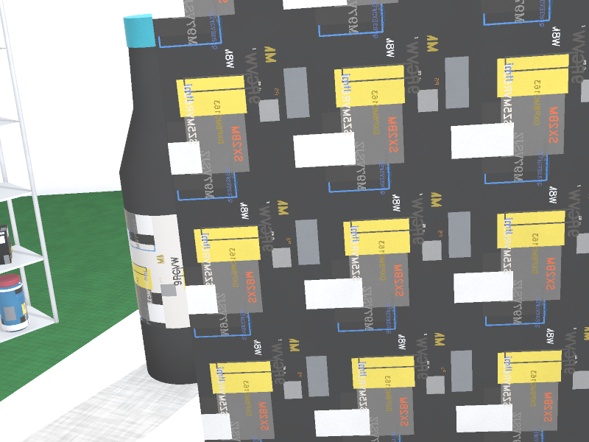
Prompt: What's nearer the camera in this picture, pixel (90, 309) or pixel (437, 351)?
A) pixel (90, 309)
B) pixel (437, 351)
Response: B

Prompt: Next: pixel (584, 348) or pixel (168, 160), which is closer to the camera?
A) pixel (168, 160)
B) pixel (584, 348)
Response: B

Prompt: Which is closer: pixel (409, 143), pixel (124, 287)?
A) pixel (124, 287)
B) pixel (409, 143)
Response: B

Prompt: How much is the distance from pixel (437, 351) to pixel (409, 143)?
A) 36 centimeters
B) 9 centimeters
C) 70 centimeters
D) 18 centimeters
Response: B

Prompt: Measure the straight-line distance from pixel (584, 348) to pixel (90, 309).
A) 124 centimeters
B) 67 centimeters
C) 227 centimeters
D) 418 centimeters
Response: C

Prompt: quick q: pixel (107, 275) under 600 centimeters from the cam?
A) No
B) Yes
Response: B

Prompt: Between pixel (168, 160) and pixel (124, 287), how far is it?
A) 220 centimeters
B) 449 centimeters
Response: A

